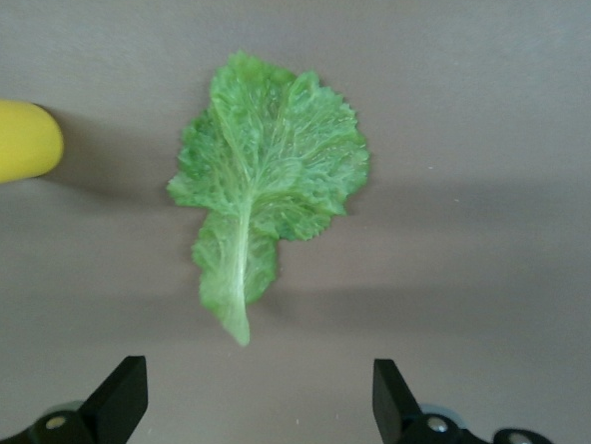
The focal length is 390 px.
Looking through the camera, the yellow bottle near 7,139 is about 0.197 metres away.
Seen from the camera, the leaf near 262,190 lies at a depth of 0.240 metres.
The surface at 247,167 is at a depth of 0.237 metres.
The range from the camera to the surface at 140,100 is 0.245 metres.
